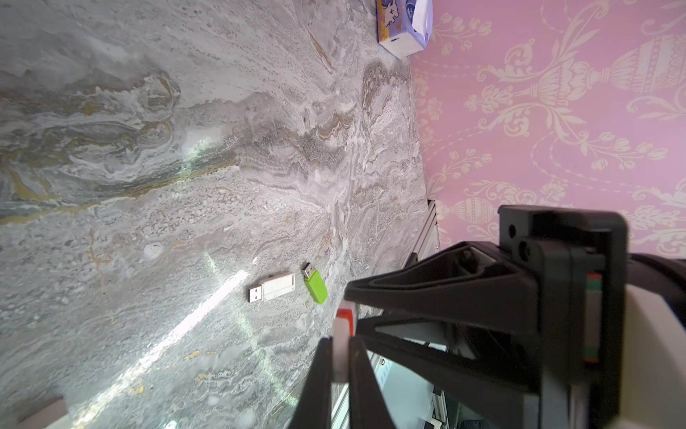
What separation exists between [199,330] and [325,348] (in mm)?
154

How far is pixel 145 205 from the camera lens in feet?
0.52

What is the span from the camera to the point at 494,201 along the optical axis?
0.66 m

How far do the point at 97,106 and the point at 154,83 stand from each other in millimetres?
35

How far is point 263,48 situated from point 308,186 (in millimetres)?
134

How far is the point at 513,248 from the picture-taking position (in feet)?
0.35

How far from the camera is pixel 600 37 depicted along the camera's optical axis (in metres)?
0.43

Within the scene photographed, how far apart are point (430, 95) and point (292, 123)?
479mm

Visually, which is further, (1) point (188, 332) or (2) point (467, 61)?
(2) point (467, 61)

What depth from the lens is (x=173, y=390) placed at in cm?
17.7

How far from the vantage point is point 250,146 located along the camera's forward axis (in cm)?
21.9

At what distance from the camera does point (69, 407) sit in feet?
0.44

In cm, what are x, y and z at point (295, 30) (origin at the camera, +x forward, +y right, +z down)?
(25.7, -5.1, -18.4)

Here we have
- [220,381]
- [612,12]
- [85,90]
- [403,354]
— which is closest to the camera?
[403,354]

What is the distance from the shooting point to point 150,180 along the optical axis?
0.16m

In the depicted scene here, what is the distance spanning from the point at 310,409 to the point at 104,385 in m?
0.17

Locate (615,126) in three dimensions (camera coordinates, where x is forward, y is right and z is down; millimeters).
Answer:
(474, 528, -159)

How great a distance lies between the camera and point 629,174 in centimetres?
49.6

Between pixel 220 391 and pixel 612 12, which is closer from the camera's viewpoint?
pixel 220 391

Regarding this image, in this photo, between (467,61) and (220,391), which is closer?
(220,391)

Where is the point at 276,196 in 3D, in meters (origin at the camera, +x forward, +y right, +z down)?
(0.245, -0.068, -0.017)

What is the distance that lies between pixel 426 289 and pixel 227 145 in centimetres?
18.3

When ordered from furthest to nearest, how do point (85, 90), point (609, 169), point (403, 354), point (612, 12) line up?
point (609, 169), point (612, 12), point (85, 90), point (403, 354)
